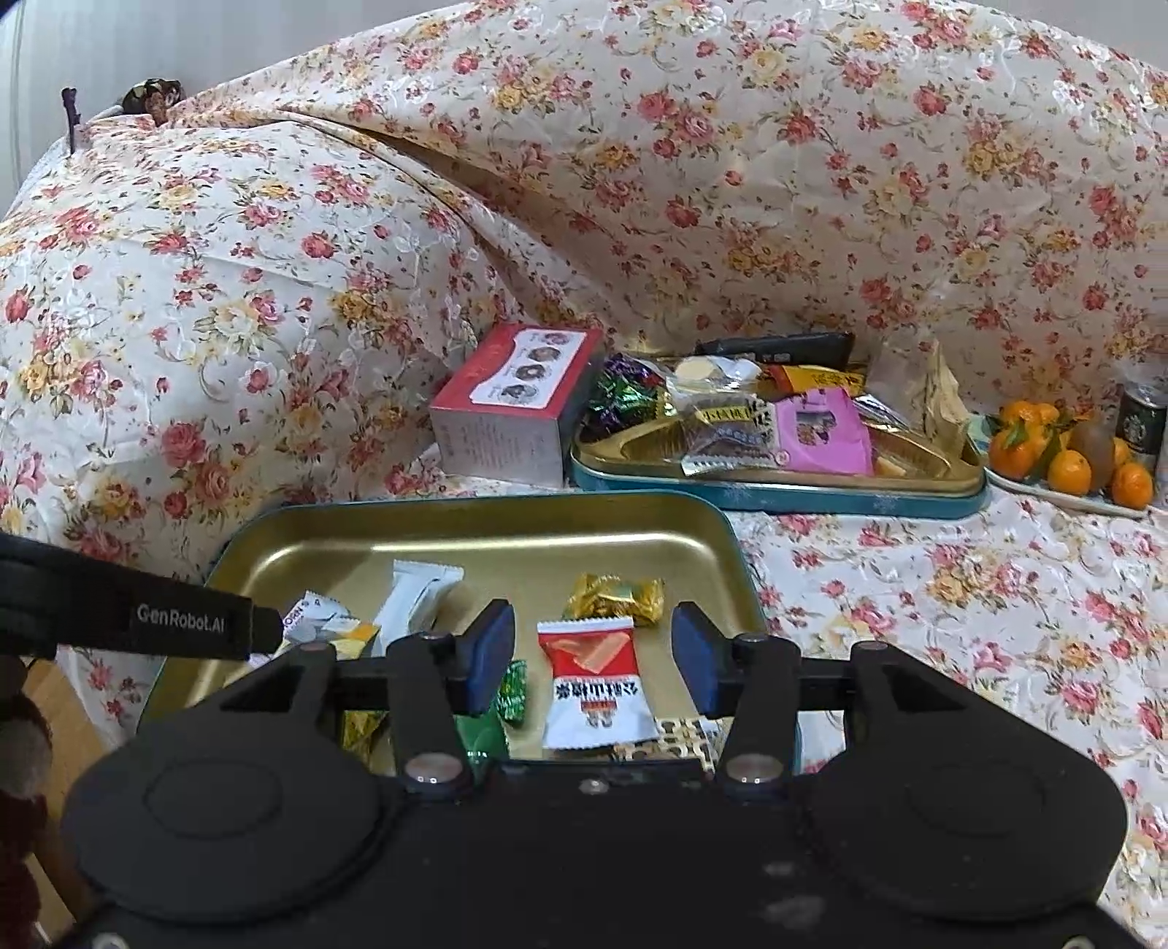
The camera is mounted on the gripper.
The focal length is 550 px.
Operator: Within the camera frame, is the yellow wrapper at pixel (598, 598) situated up or down from the red box at pixel (504, 417)?
Robot: Down.
Operator: With the red-and-white snack packet as the fixed target, is the red box at pixel (504, 417) moved down or up in the image?
Robot: Down.
Operator: does moving the red-and-white snack packet to the red box at pixel (504, 417) mean bringing it closer to the camera or farther from the camera?
Robot: Farther.
Operator: Based on the photo, is the red box at pixel (504, 417) narrow enough to grip with fingers that open to 5.1 cm? Yes or no?
Robot: No.
